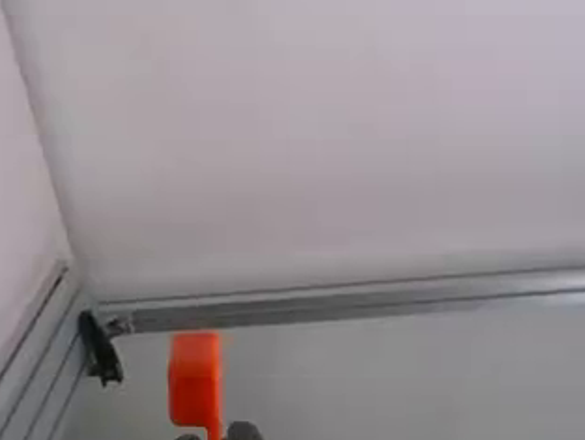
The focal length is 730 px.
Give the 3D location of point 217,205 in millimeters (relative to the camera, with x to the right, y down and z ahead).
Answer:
(-99, -20, 948)

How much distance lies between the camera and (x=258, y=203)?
0.944m

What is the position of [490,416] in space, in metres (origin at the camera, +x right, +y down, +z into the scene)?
(0.270, 0.270, 1.046)

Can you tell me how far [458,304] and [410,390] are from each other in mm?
162

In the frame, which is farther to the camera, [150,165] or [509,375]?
[509,375]

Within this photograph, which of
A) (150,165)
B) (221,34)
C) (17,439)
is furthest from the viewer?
(150,165)

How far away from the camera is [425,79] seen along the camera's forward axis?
34.06 inches

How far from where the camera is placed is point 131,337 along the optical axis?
0.999 metres

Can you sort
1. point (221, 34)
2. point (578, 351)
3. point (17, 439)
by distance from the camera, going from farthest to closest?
point (578, 351), point (221, 34), point (17, 439)

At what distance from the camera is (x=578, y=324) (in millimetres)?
982

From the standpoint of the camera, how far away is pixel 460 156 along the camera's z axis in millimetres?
906

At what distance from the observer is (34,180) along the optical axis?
88.8cm

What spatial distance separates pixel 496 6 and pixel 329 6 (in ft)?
0.597

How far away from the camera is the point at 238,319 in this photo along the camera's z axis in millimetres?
979

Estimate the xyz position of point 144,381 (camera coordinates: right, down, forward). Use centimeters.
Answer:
(-21.3, 23.1, 103.8)

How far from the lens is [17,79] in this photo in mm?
865

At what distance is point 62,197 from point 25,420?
323mm

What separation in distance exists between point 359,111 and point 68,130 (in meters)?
0.369

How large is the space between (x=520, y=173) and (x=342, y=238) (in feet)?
0.754

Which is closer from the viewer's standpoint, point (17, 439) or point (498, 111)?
point (17, 439)

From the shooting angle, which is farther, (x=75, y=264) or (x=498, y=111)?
(x=75, y=264)

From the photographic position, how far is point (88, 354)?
91.2 cm

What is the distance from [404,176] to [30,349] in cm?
48.7
